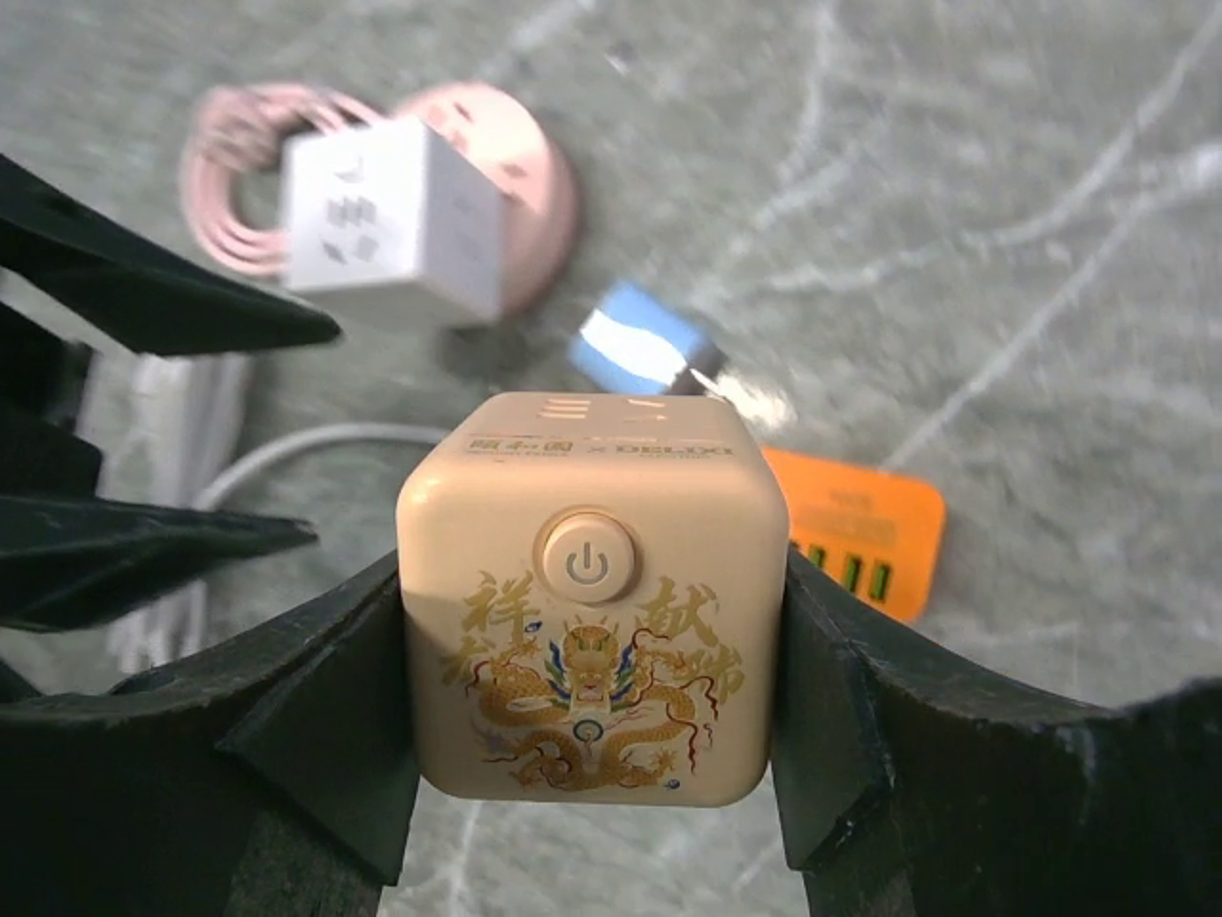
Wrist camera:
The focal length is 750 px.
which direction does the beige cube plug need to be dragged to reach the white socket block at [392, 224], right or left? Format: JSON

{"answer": "left"}

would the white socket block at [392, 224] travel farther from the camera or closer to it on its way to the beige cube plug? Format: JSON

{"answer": "closer"}

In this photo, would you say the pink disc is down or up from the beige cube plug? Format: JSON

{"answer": "up"}

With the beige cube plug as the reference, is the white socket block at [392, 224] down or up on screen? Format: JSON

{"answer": "up"}

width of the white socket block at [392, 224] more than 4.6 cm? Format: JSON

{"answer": true}

